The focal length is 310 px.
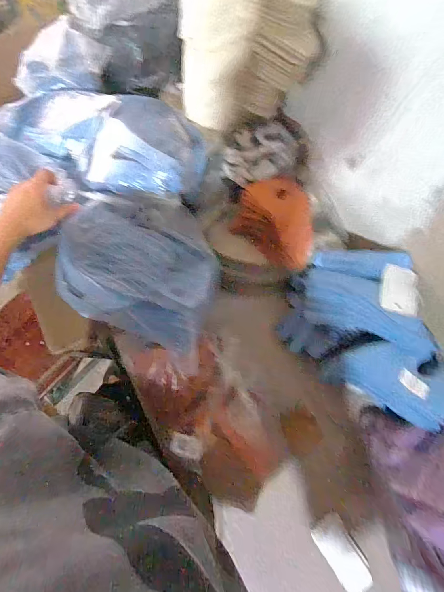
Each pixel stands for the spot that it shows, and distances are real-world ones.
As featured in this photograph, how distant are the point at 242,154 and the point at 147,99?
237mm

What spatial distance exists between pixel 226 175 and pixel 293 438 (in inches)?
23.07

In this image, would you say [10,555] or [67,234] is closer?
[10,555]

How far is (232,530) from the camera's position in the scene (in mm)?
660

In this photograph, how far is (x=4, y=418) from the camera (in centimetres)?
24.5

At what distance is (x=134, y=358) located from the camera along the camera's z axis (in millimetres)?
637

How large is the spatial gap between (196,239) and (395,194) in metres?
0.364

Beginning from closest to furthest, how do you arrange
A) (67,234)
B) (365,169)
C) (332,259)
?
(67,234), (365,169), (332,259)

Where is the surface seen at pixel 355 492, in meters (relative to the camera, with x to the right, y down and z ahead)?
(0.247, 0.370, 0.683)

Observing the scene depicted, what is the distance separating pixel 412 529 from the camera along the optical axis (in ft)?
1.929

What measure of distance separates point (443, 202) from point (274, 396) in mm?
475

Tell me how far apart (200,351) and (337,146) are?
479 mm

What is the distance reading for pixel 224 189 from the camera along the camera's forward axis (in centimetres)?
68.0

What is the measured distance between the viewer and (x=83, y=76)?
651mm

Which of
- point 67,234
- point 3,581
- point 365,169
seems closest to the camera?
point 3,581

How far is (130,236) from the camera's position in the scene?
0.521 m

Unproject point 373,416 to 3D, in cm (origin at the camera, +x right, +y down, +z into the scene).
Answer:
(29.7, 23.4, 70.4)

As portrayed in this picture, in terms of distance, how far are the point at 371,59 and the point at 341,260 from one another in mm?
383

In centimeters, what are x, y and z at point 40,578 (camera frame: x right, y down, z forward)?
(-10.8, 16.2, 18.8)

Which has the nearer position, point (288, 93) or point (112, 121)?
point (112, 121)

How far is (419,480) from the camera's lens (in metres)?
0.610

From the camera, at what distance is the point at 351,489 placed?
2.251ft

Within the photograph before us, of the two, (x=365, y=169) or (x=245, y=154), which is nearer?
(x=365, y=169)
